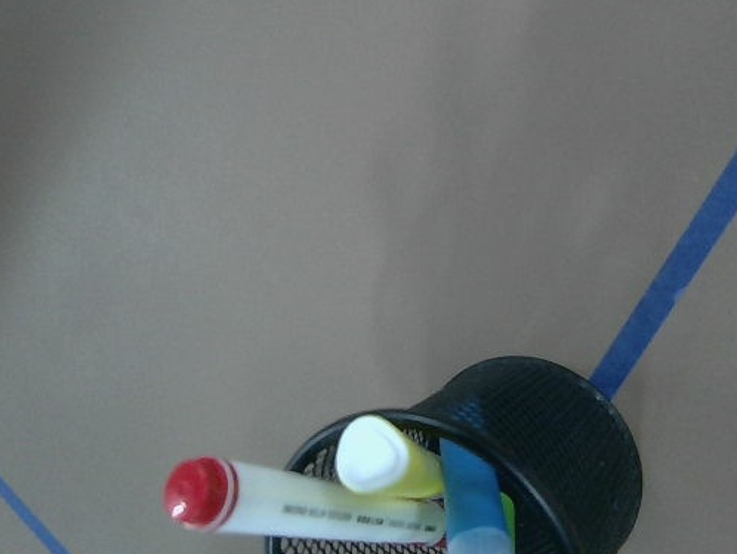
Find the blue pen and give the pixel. 475,541
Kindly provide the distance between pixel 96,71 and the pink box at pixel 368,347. Not found.
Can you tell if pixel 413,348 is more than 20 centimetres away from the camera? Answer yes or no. Yes.
